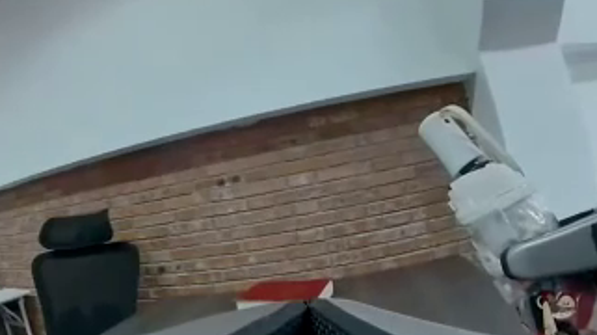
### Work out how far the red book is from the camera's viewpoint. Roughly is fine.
About 83 centimetres.

